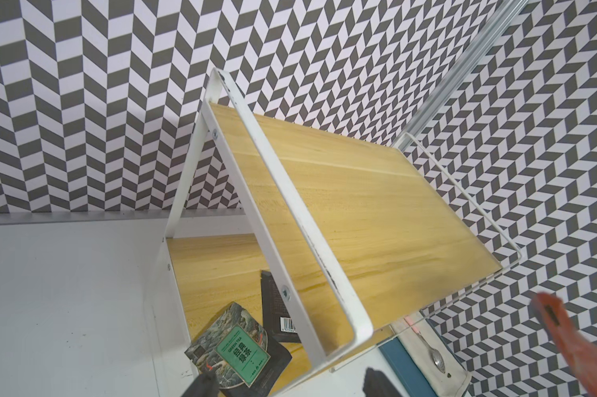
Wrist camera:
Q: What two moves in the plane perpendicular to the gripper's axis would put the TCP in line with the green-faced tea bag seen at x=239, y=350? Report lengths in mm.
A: left: 33, then down: 145
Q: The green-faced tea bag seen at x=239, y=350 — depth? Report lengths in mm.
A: 270
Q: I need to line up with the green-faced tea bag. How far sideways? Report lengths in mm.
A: left: 33
